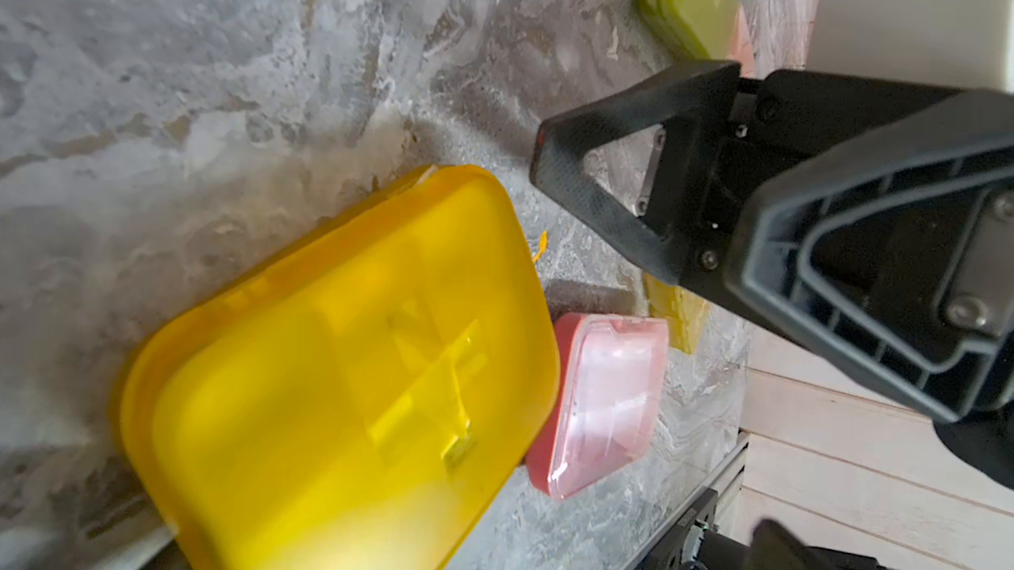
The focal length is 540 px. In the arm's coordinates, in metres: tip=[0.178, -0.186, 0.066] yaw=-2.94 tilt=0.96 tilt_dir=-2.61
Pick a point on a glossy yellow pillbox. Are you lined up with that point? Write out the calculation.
Glossy yellow pillbox: pixel (333, 412)
Where the gripper would land, going straight down: (392, 498)
Offset right in the picture: about -0.011 m
Offset up in the picture: about 0.021 m
Picture right, in the arm's axes = (cos(yaw), sin(yaw)) = (cos(-2.94), sin(-2.94)) = (-0.980, -0.200)
Picture up, in the arm's axes = (-sin(yaw), cos(yaw)) = (0.200, -0.980)
Move = offset right * picture right + offset up * picture up = -0.011 * (-0.980, -0.200) + 0.021 * (0.200, -0.980) = (0.015, -0.018) m
Goal = tip + move = (0.178, -0.186) + (0.015, -0.018) = (0.193, -0.204) m
Distance to move = sqrt(0.015^2 + (-0.018)^2) = 0.023 m
Lined up (within 0.02 m)? 0.023 >= 0.02, so no
